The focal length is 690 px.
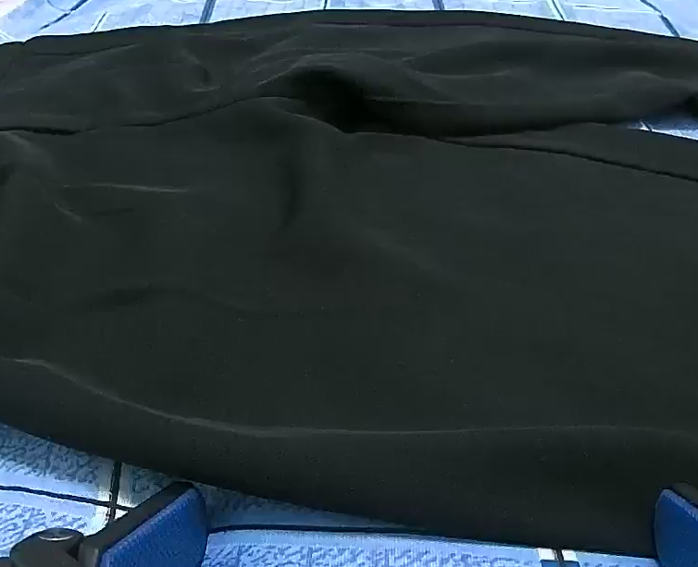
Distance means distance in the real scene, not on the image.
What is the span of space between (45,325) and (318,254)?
8.9cm

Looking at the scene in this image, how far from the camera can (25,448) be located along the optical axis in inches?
6.46

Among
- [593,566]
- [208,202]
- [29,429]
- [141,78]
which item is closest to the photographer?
[593,566]

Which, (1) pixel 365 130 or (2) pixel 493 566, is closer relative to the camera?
(2) pixel 493 566

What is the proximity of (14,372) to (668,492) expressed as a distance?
158 millimetres

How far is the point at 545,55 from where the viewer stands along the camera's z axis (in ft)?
1.32

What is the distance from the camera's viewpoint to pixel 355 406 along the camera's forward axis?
0.17m

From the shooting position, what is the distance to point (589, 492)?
0.14m

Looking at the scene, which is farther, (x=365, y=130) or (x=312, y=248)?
(x=365, y=130)

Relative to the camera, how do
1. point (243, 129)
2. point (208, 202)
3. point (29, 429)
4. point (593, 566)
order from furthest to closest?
point (243, 129)
point (208, 202)
point (29, 429)
point (593, 566)

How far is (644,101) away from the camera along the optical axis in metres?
0.34

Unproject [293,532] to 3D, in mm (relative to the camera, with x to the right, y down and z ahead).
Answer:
(-13, 52, 140)

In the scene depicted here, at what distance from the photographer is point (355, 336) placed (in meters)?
0.19

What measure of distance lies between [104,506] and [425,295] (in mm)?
108

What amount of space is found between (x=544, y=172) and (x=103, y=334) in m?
0.18

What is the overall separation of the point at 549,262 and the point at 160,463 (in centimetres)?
13.7

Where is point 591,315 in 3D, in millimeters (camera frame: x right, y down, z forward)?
(71, 9, 195)

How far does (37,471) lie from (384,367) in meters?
0.10

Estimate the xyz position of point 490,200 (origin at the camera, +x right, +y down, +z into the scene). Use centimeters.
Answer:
(5.1, -3.1, 25.0)

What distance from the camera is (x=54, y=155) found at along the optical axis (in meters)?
0.31

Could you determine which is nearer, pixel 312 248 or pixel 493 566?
pixel 493 566

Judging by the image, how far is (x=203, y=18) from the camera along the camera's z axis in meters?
0.56

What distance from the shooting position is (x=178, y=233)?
23.4 cm
